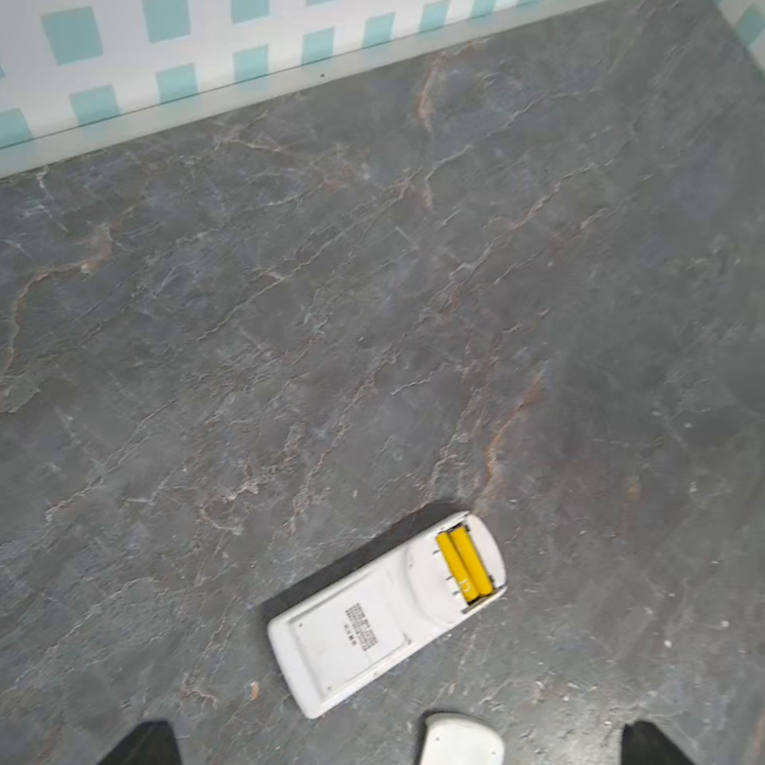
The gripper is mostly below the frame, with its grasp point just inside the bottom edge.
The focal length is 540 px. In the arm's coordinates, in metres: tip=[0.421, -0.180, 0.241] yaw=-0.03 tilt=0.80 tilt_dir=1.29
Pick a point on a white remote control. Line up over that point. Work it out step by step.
White remote control: pixel (346, 644)
Spot straight below the gripper: (291, 673)
Gap right in the image ≈ 0.031 m
Gap up in the image ≈ 0.014 m
Image right, in the arm's axes = (cos(yaw), sin(yaw)) = (cos(-0.03), sin(-0.03)) = (1.000, -0.030)
Image up, in the arm's axes = (-sin(yaw), cos(yaw)) = (0.030, 1.000)
Move = gap right × image right + gap up × image up = 0.031 × (1.000, -0.030) + 0.014 × (0.030, 1.000) = (0.031, 0.013) m
New position = tip + move = (0.421, -0.180) + (0.031, 0.013) = (0.452, -0.167) m
Distance to move = √(0.031² + 0.013²) = 0.034 m
Lined up already (within 0.02 m)? 0.034 ≥ 0.02, so no
